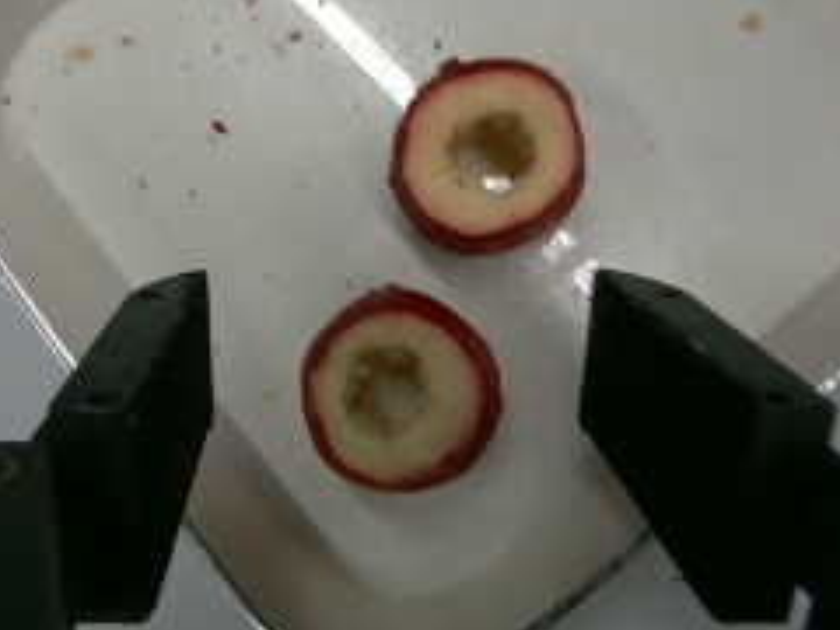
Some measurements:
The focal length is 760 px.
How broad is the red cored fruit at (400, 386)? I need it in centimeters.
around 2.8 cm

